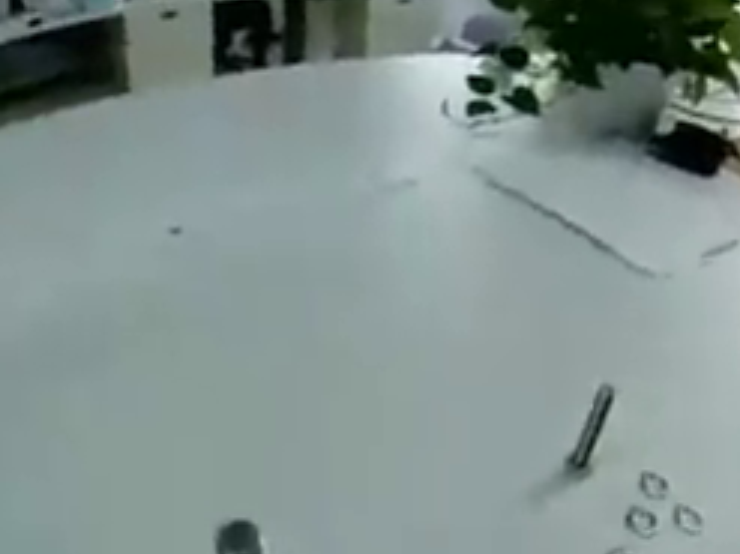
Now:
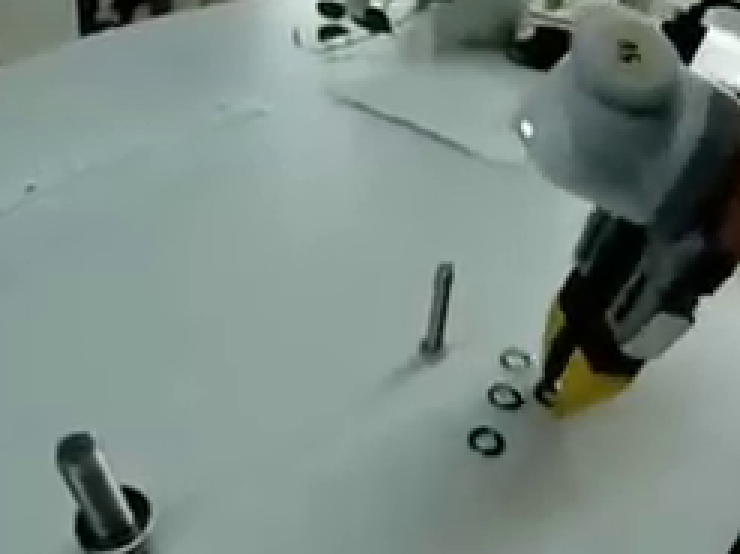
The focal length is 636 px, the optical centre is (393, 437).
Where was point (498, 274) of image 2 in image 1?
[639, 392]
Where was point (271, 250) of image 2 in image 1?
[421, 336]
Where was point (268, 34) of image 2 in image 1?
[416, 101]
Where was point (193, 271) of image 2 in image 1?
[343, 347]
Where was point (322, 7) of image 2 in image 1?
[471, 81]
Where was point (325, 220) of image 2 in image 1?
[475, 311]
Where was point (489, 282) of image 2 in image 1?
[631, 401]
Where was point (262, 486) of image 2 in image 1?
out of view
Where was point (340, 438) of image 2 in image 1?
[483, 545]
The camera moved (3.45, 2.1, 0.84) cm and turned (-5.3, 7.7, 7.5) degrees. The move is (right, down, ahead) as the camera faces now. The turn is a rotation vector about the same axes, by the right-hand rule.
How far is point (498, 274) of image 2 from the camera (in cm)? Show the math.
In image 1: (639, 392)
Lens distortion: too large to triangulate
Depth by eye ≈ 41.9 cm
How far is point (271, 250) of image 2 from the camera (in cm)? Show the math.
In image 1: (421, 336)
Lens distortion: too large to triangulate
Depth by eye ≈ 41.9 cm
